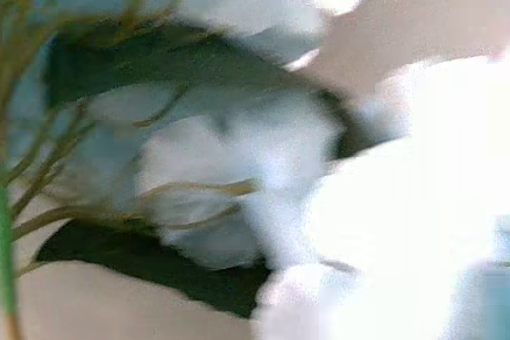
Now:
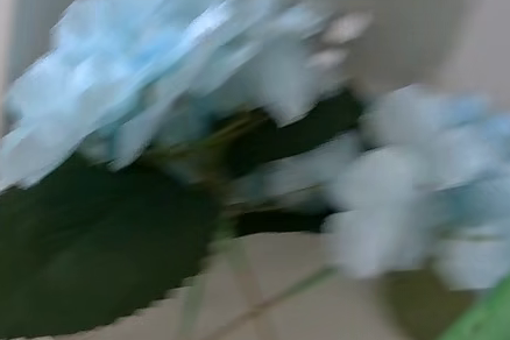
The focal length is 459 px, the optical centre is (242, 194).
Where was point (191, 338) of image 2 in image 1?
out of view
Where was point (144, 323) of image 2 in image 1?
out of view
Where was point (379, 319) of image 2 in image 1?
out of view
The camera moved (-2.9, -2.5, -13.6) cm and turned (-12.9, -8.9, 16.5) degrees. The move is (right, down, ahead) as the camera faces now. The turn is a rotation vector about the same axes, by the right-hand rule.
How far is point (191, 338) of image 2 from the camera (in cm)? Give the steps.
In image 1: out of view, so can't triangulate
Estimated depth ≈ 31.3 cm
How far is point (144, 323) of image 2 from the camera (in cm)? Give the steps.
In image 1: out of view, so can't triangulate
Estimated depth ≈ 31.0 cm
